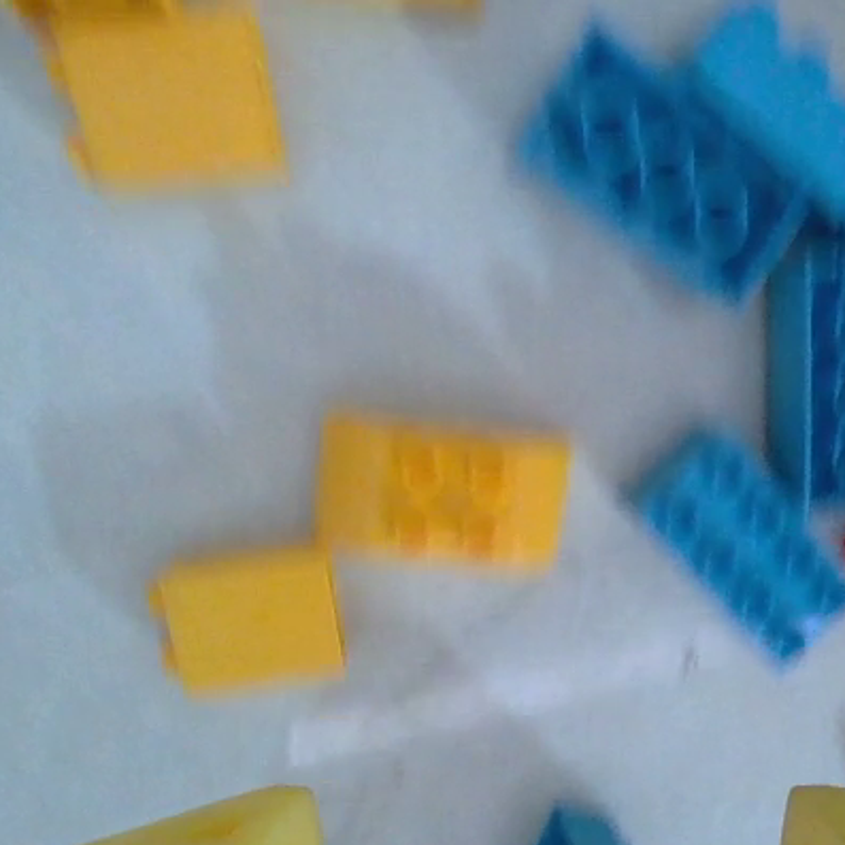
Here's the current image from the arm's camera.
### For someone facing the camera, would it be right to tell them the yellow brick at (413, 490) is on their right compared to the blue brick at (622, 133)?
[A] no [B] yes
[B] yes

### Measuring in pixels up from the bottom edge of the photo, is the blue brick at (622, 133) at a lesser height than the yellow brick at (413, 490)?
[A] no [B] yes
[A] no

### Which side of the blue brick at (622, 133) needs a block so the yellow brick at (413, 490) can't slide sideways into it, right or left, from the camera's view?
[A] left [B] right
[A] left

